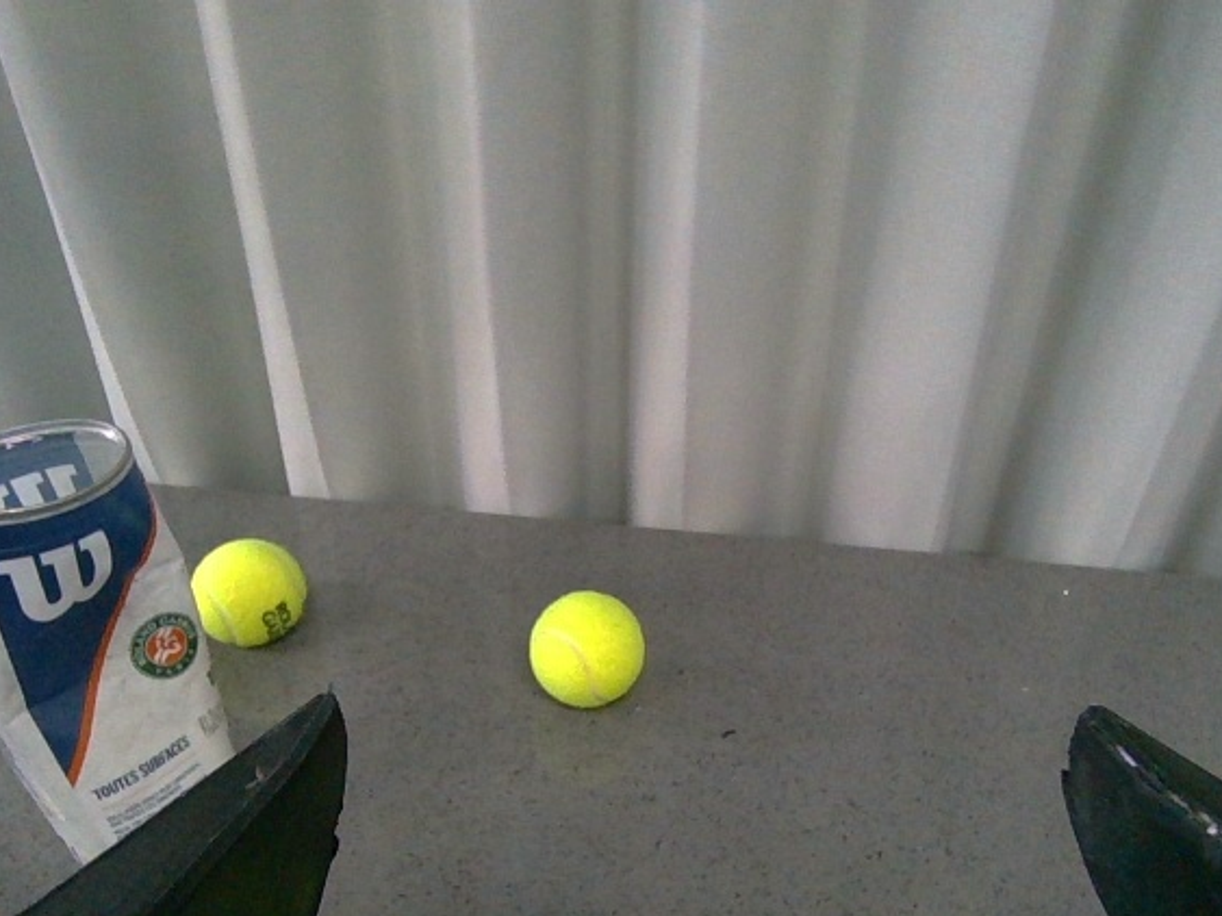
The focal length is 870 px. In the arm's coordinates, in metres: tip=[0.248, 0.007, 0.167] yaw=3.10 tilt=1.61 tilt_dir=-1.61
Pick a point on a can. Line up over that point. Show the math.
Can: pixel (59, 580)
Spot straight below the gripper: below the image
Gap right in the image ≈ -0.196 m
Gap up in the image ≈ 0.164 m
Image right, in the arm's axes = (cos(yaw), sin(yaw)) = (cos(3.10), sin(3.10)) = (-0.999, 0.042)
Image up, in the arm's axes = (-sin(yaw), cos(yaw)) = (-0.042, -0.999)
Move = gap right * image right + gap up * image up = -0.196 * (-0.999, 0.042) + 0.164 * (-0.042, -0.999) = (0.189, -0.172) m
Target = tip + move = (0.248, 0.007) + (0.189, -0.172) = (0.437, -0.165) m
Length of the move = sqrt(0.189^2 + (-0.172)^2) = 0.256 m
Lined up to begin with (within 0.02 m)? 0.256 >= 0.02, so no
